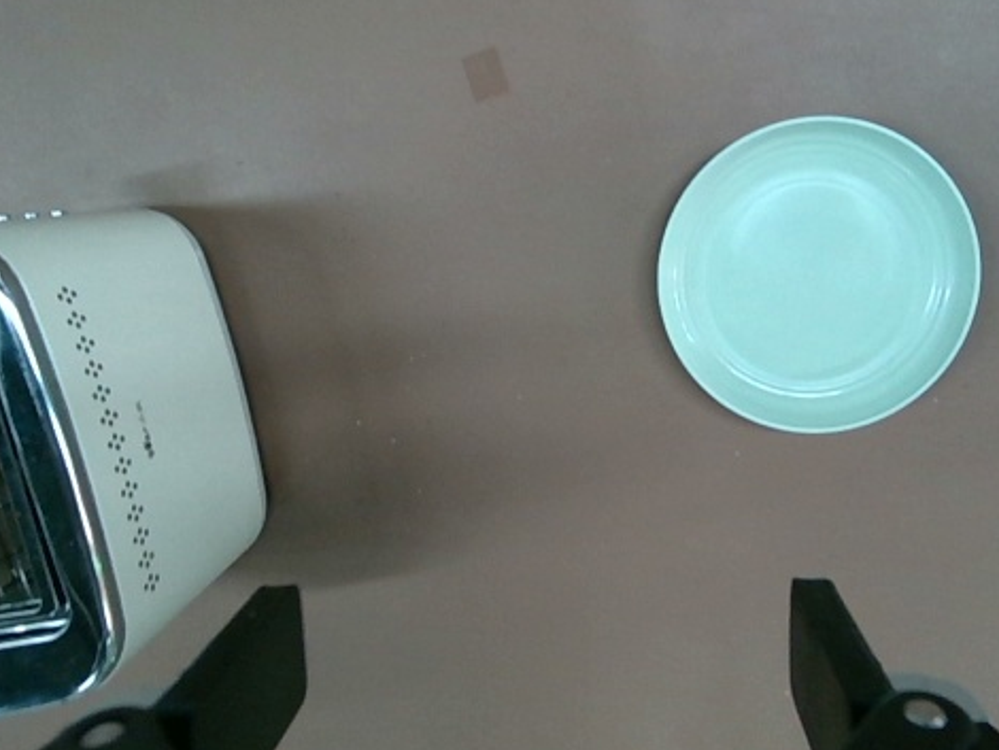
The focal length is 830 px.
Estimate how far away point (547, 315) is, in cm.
55.2
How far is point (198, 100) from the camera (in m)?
0.543
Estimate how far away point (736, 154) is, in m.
0.513
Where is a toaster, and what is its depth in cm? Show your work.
Location: (151, 406)
Endpoints: (92, 213), (92, 687)
Size in the image = 687 − 213 = 474 px
True size ≈ 25.5 cm
Depth = focal length × true size / size in the image = 830 × 25.5 / 474 = 44.7 cm
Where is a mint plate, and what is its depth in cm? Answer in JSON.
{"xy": [819, 270], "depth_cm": 53.0}
